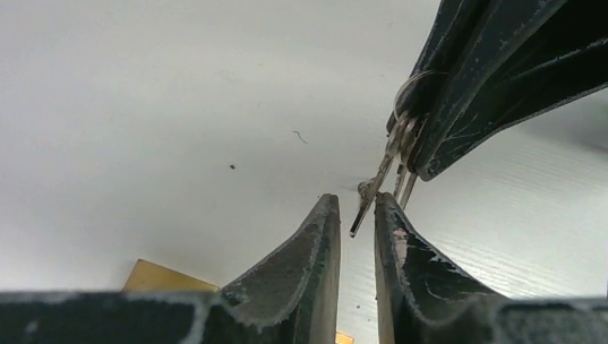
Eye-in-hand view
Prompt: Judging from the image, how far is the spot at pixel <544, 287> from the spot at pixel <125, 54> (centimetres)? Answer in a sentence.
Response: It's about 43.7 cm.

Prompt: What is the true 3D distance from the spot at pixel <344, 147> to the spot at pixel <493, 110> (centimetres)? Tell me briefly.
Response: Roughly 30.7 cm in a straight line.

Prompt: What distance is the spot at pixel <35, 135> from the camera at (centimetres)? Answer in a sentence.
Response: It's 44.2 cm away.

